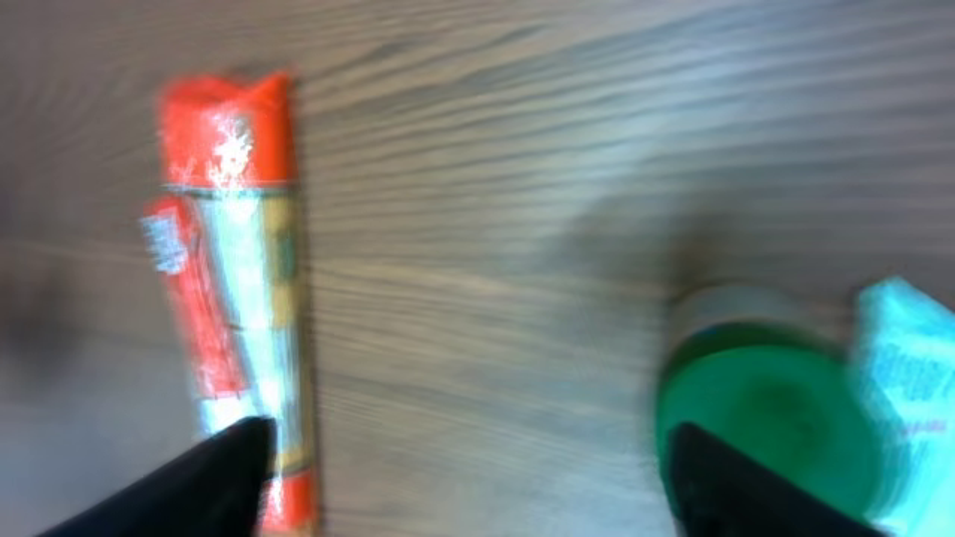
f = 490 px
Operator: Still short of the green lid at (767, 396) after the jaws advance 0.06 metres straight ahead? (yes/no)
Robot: No.
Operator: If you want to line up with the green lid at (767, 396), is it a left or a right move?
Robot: It's right for the green lid at (767, 396).
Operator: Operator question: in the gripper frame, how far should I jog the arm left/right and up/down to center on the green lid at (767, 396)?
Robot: You'd move 0.086 metres to the right and 0.022 metres down.
